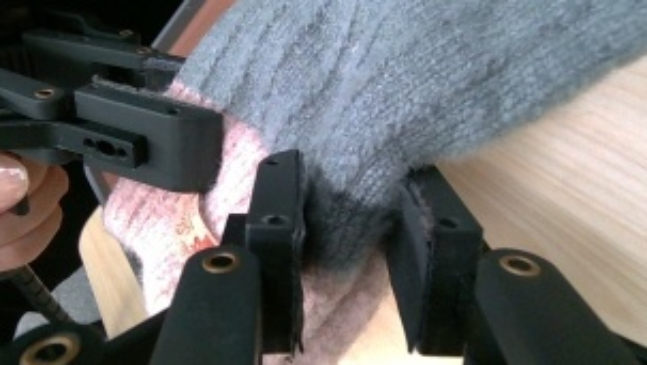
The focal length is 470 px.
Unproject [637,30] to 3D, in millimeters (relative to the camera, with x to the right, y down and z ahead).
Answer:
(46, -23, 70)

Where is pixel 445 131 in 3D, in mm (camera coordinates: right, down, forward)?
(22, -9, 85)

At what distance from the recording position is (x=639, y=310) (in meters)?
0.201

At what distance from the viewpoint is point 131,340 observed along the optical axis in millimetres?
62

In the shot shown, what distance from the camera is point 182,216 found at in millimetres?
123

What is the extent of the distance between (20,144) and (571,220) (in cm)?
22.6

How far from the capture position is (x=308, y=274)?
94mm

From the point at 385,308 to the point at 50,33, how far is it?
0.206 m

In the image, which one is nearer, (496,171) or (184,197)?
(184,197)

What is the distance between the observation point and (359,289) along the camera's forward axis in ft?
0.321

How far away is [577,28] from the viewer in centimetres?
7.3

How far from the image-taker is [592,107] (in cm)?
23.8

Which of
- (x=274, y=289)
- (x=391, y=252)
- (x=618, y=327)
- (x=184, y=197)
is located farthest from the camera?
(x=618, y=327)

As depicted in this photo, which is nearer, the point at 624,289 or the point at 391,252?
the point at 391,252

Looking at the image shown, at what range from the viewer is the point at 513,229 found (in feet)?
0.780

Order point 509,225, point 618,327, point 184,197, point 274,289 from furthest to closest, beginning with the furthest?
point 509,225 → point 618,327 → point 184,197 → point 274,289

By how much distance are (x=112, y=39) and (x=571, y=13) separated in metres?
0.151

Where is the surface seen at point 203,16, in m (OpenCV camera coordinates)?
(-0.088, -0.123, 0.330)

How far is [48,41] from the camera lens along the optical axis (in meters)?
0.155

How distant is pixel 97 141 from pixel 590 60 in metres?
0.115

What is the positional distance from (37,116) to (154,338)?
0.084m

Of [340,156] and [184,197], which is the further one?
[184,197]

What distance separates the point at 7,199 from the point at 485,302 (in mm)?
143
